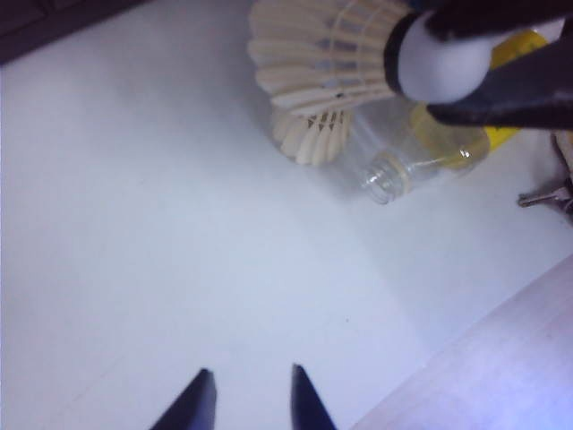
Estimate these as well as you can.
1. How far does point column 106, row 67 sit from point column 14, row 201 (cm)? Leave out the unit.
10.5
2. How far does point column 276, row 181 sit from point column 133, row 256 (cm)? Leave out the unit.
10.4
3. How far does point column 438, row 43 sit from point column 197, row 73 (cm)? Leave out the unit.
20.7
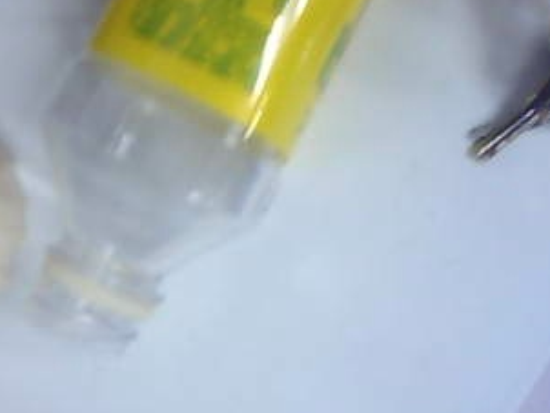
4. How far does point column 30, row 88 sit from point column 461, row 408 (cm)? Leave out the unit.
16.3
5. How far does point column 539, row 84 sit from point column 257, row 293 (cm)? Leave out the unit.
10.6
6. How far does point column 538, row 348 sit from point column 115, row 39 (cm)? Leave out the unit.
14.8
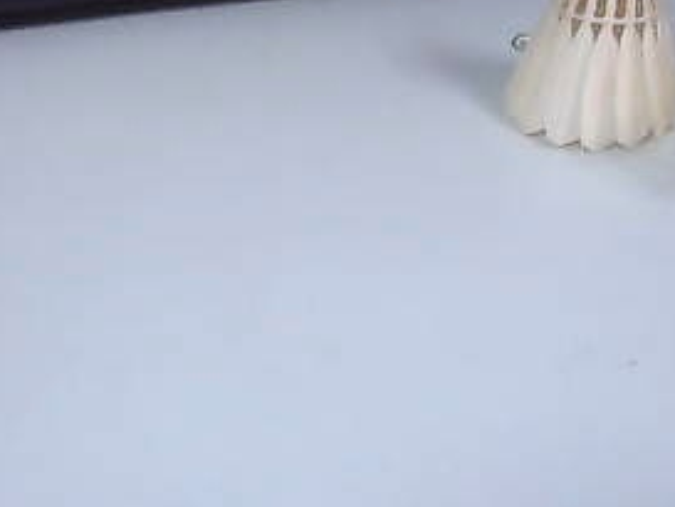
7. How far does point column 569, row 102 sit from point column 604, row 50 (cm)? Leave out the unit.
1.9
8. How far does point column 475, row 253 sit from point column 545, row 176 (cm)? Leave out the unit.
5.0
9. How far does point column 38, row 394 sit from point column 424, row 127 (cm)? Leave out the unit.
17.0
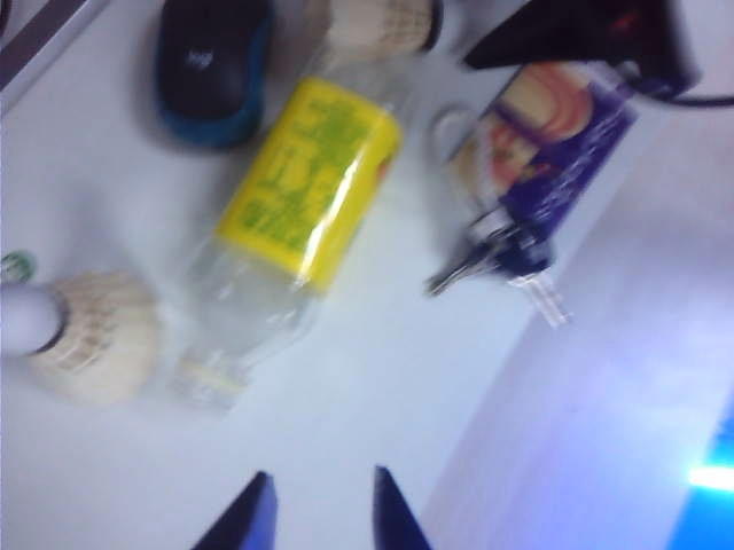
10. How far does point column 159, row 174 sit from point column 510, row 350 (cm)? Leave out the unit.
20.8
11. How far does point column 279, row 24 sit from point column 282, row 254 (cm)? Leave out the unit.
16.0
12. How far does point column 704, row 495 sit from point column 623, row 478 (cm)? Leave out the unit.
5.5
